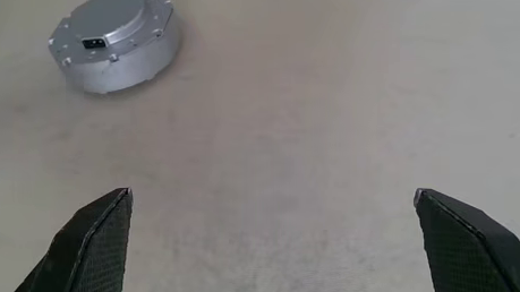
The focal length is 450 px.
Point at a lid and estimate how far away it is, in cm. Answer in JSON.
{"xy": [122, 17], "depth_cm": 30.6}
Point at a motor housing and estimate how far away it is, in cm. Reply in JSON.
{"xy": [110, 41], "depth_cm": 29.9}
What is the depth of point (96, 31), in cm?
30.2
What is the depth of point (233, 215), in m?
0.226
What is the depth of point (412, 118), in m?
0.247
